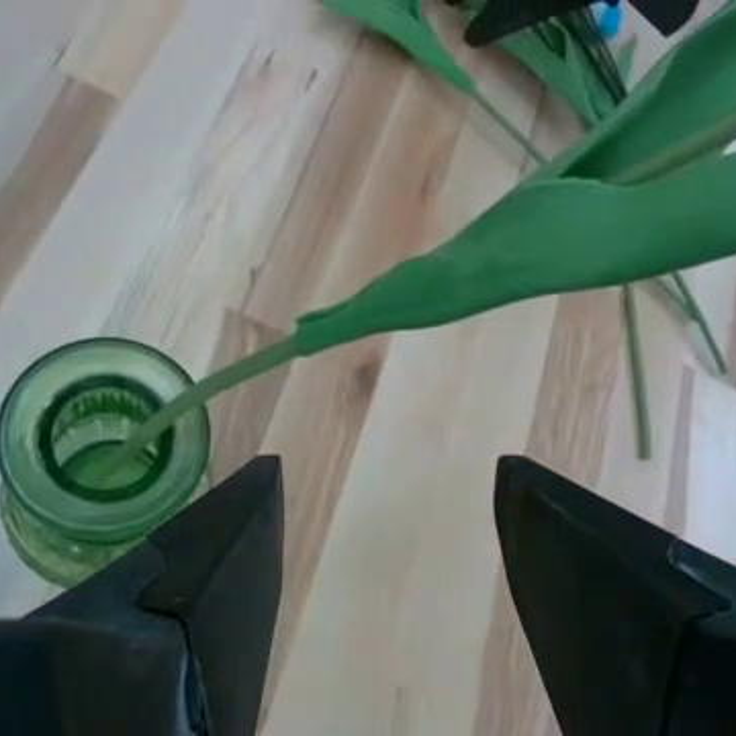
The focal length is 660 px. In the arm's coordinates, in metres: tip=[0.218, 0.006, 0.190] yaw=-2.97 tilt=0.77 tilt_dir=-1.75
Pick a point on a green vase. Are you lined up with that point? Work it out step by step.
Green vase: at (88, 391)
Spot straight below the gripper: (213, 573)
Gap right in the picture ≈ -0.053 m
Gap up in the picture ≈ 0.034 m
Picture right, in the arm's axes = (cos(yaw), sin(yaw)) = (cos(-2.97), sin(-2.97)) = (-0.985, -0.171)
Picture up, in the arm's axes = (-sin(yaw), cos(yaw)) = (0.171, -0.985)
Move = gap right × picture right + gap up × picture up = -0.053 × (-0.985, -0.171) + 0.034 × (0.171, -0.985) = (0.058, -0.024) m
Target = tip + move = (0.218, 0.006) + (0.058, -0.024) = (0.276, -0.018) m
Length of the move = √(0.058² + (-0.024)²) = 0.063 m
Lined up (within 0.02 m)? 0.063 ≥ 0.02, so no
